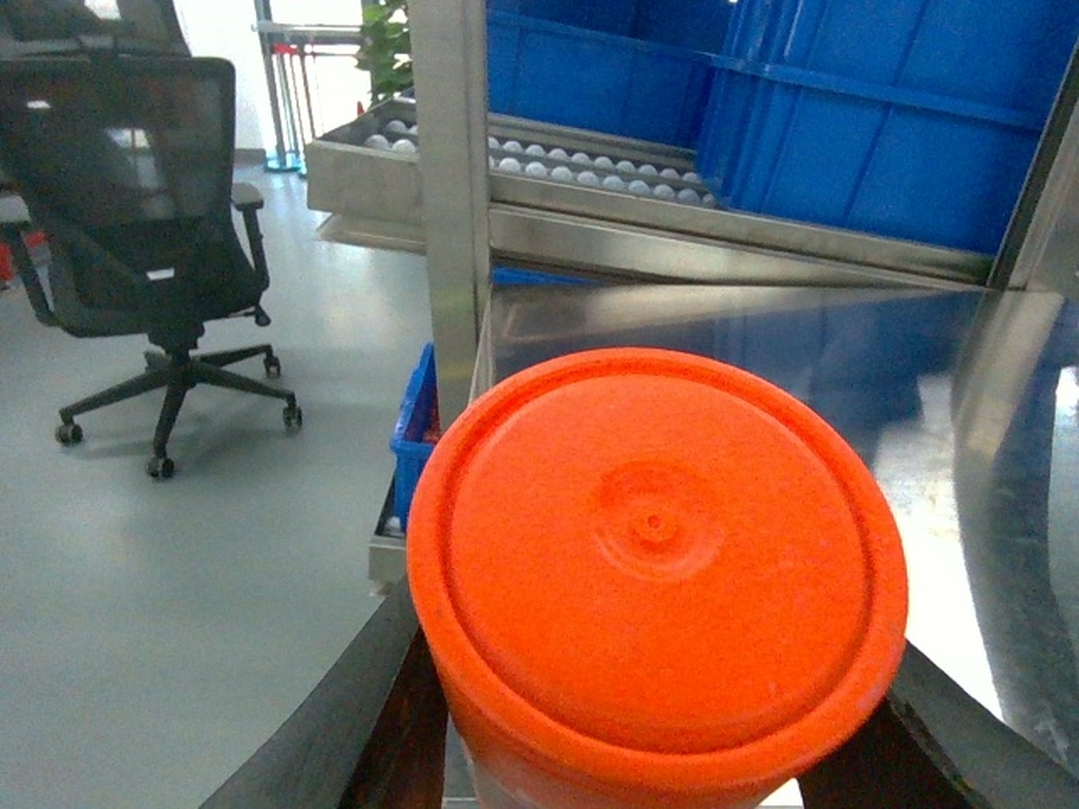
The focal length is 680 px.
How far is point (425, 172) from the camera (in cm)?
66.5
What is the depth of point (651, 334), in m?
0.627
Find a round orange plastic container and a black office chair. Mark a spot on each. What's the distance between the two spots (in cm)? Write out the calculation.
Round orange plastic container: pixel (656, 565), depth ≈ 6.5 cm
Black office chair: pixel (144, 221), depth ≈ 160.9 cm
Gap in the image plane ≈ 109.3 cm
Depth gap = 160.9 − 6.5 = 154.4 cm
Distance = √(gap in the image plane² + depth gap²) = √(109.3² + 154.4²) = 189.2 cm
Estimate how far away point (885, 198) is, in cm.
78.4
